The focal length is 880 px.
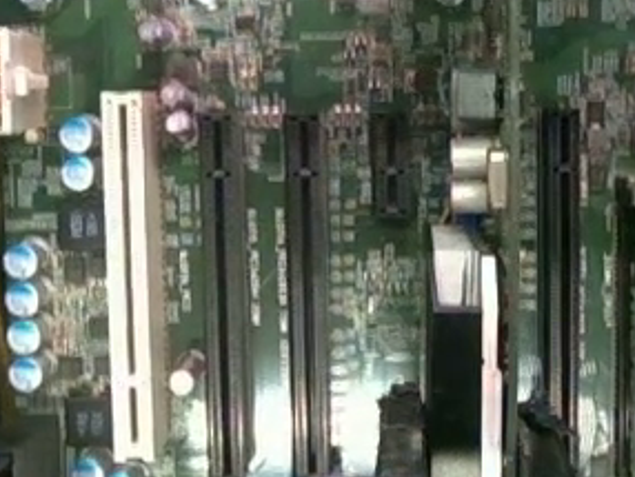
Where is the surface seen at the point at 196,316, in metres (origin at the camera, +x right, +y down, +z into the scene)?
(-0.029, 0.019, 0.222)

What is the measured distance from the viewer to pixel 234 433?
0.737 ft

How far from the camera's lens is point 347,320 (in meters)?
0.220

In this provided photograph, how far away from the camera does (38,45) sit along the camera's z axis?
8.38 inches

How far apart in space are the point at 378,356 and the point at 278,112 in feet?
0.214

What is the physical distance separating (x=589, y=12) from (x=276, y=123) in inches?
3.21

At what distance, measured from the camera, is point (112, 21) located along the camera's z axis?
215 mm

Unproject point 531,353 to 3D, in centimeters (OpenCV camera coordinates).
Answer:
(5.3, 2.8, 21.4)

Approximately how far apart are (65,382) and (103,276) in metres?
0.028

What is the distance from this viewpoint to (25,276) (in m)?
0.219

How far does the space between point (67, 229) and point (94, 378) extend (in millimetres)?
38

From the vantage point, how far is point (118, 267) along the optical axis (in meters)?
0.214

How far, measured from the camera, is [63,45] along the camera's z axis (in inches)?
8.51

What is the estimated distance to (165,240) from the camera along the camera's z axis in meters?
0.219

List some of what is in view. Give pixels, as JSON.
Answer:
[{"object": "gpu", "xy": [471, 342]}]
